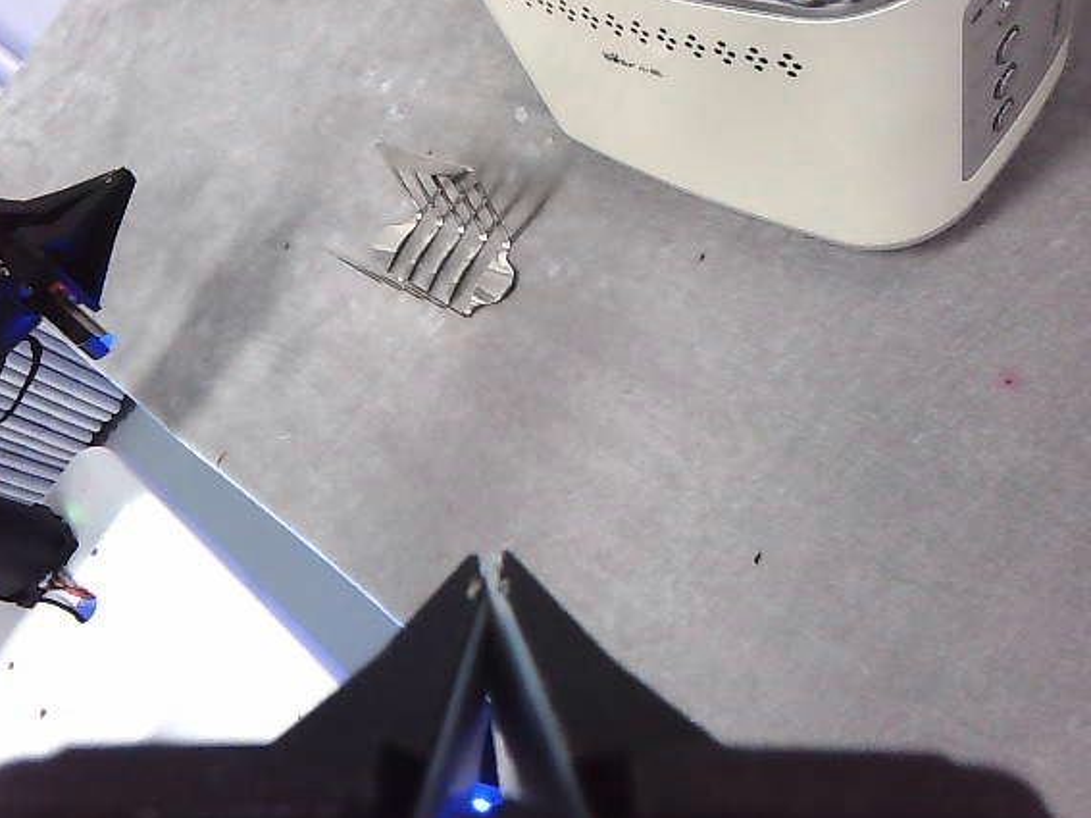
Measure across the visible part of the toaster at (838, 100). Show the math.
True size ≈ 23.8 cm
Edge pixels: (543, 100), (1047, 100)
Size in pixels = 1047 - 543 = 504 px
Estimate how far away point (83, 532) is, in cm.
60.5
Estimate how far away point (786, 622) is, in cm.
38.3
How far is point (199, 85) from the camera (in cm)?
72.3
